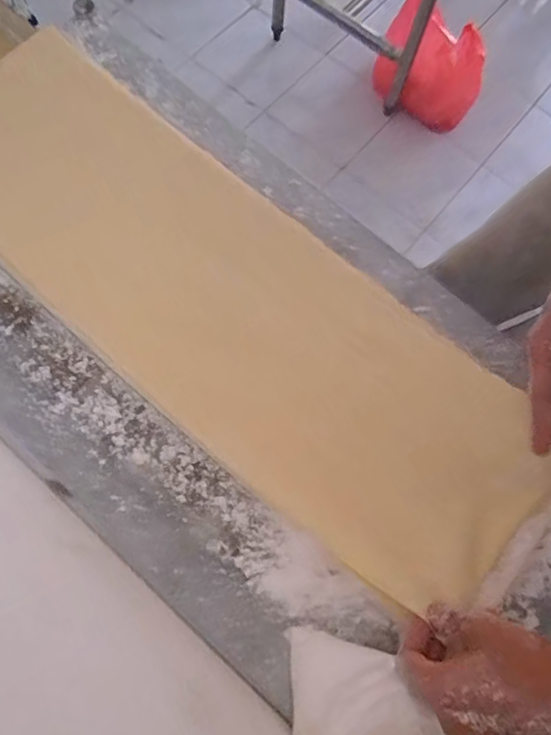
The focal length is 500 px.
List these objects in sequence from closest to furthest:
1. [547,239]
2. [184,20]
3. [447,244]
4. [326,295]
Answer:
[326,295]
[547,239]
[447,244]
[184,20]

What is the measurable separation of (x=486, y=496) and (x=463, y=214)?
1.17m

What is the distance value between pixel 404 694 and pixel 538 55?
204.0 cm

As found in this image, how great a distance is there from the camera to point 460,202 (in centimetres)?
143.3

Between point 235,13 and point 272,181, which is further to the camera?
point 235,13

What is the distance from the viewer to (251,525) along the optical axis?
1.452 feet

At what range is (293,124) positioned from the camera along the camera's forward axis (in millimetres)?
1502

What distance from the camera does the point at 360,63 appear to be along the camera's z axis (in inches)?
62.16

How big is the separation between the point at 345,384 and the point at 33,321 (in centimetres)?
30.9

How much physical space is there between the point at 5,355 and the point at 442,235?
1.24m

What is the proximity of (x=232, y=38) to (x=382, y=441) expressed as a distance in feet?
5.18

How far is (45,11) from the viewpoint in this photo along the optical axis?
1.33 meters

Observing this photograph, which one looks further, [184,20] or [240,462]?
[184,20]

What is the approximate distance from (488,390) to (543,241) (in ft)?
1.22

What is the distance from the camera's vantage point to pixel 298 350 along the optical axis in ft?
1.62

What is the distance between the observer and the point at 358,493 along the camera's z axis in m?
0.46

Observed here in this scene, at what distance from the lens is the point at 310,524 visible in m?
0.45

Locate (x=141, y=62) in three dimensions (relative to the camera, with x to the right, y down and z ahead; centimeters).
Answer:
(-15.1, -34.3, 55.7)

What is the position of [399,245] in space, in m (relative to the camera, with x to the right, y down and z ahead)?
(0.350, -0.343, 1.410)

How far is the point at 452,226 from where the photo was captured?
4.640ft

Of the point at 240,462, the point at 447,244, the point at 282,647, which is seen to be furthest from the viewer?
the point at 447,244

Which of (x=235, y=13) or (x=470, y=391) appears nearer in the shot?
(x=470, y=391)

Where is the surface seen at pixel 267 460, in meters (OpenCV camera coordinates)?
(-0.008, 0.086, 0.465)
